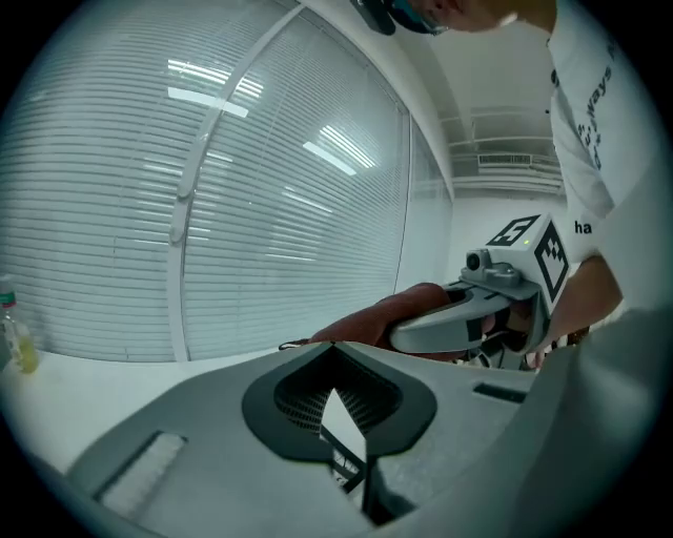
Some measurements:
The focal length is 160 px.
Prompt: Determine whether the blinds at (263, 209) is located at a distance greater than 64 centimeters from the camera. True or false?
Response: False

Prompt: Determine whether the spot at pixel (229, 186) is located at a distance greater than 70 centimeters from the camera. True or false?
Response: False

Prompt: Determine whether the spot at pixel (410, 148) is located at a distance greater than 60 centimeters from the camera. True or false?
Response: True

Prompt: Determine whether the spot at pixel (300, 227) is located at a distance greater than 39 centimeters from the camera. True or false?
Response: True

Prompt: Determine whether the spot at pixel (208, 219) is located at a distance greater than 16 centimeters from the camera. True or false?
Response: True

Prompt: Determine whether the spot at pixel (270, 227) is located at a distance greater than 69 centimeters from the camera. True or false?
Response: False

